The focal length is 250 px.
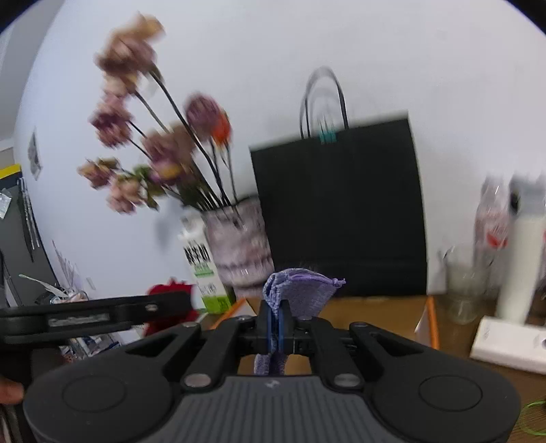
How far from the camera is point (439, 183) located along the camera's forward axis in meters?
0.366

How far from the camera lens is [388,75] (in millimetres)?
327

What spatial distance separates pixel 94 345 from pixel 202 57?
179.2 cm

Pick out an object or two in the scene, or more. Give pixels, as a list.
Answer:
- rose (169, 290)
- white box (508, 344)
- purple knitted cloth (300, 293)
- glass (464, 293)

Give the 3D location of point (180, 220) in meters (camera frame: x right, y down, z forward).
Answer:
(-0.260, -0.072, 0.668)

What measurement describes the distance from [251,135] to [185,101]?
0.209 meters

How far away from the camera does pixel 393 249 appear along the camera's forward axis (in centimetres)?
33.5

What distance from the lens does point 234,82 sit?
445 mm

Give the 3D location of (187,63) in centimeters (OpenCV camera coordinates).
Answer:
(-20.6, -43.7, 46.5)

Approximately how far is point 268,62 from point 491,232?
0.509 metres

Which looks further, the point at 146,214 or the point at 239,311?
the point at 146,214

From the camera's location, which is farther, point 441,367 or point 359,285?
point 359,285

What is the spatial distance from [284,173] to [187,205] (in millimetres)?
201

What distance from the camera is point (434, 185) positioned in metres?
0.371

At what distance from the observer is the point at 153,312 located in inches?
5.33

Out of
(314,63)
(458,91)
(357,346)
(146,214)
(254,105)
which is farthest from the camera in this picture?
(146,214)

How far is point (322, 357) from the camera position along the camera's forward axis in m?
0.067

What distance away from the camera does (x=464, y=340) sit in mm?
292
